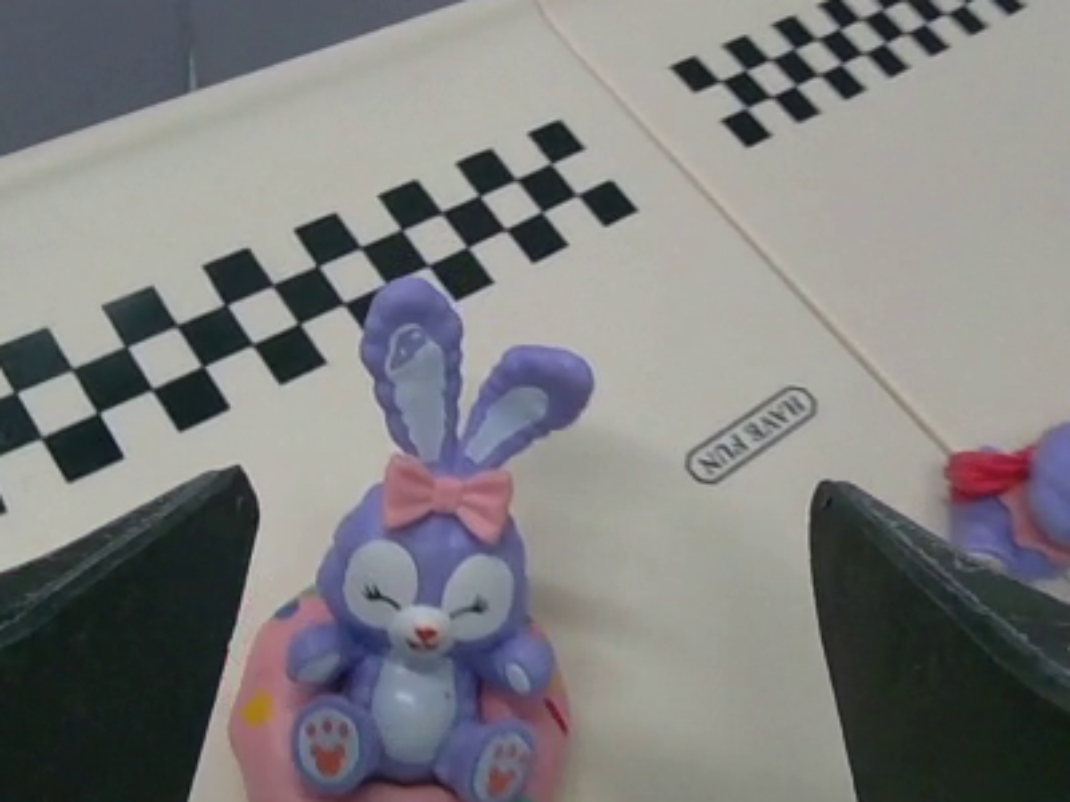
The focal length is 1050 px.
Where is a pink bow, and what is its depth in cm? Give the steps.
Pixel: (415, 493)
Edges: (384, 490), (509, 509)
Span in pixels = √((509 - 384)² + (509 - 490)²) = 126 px
Actual span ≈ 2.1 cm
Distance from the camera = focal length · actual span / span in pixels = 1050 · 2.1 / 126 = 17.5 cm
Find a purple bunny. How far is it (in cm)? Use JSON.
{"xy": [421, 578], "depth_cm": 17.6}
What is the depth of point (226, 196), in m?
0.26
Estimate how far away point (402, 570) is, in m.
0.17
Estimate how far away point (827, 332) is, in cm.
28.4
